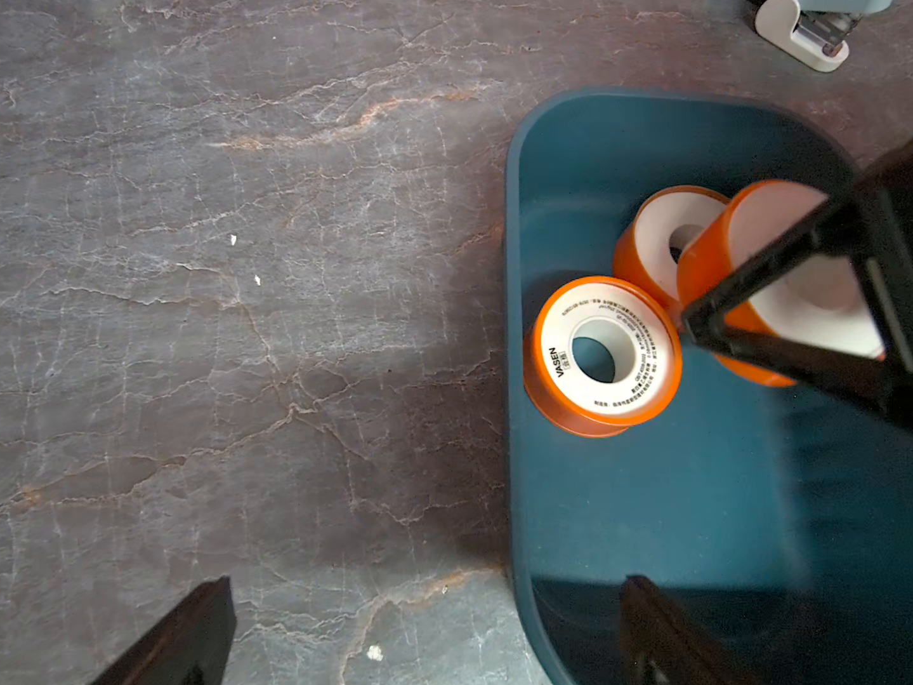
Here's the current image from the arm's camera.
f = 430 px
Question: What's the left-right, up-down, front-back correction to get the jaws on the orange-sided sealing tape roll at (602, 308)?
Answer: 8.8cm to the right, 1.3cm up and 13.4cm forward

